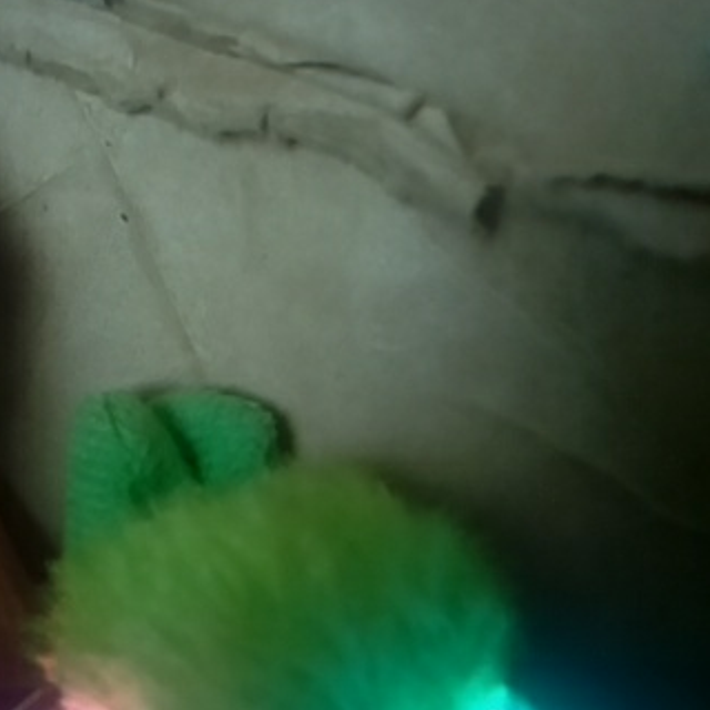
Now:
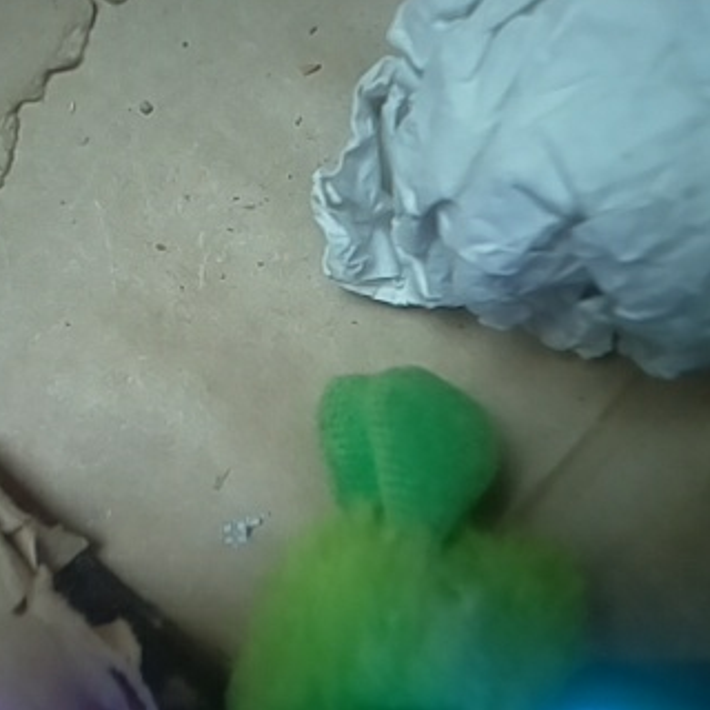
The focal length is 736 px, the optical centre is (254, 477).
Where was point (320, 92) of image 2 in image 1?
out of view
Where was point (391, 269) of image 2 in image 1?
out of view
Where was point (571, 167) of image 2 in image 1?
out of view
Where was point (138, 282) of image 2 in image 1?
out of view
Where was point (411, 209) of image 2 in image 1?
out of view
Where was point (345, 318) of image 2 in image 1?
out of view
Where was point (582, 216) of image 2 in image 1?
out of view
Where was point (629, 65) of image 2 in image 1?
out of view
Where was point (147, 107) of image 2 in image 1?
out of view
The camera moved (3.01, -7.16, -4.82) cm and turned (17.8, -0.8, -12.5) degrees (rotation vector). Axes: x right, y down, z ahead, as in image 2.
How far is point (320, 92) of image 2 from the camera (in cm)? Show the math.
In image 1: out of view, so can't triangulate
Estimated depth ~ 10.3 cm
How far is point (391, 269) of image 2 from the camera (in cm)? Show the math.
In image 1: out of view, so can't triangulate
Estimated depth ~ 9.7 cm
